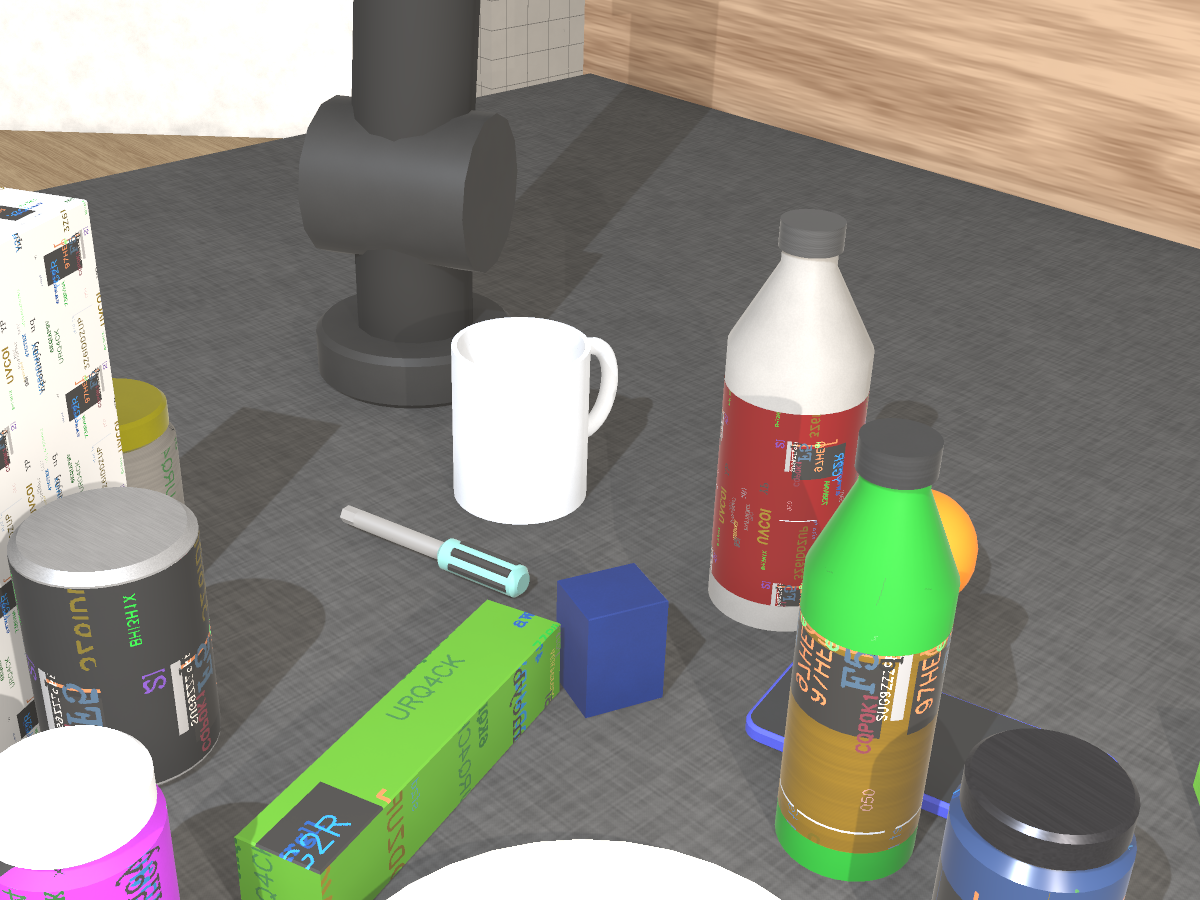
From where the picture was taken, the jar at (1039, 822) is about 462 mm away.
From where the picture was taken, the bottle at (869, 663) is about 535 mm away.
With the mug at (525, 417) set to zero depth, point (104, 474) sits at -127 mm.
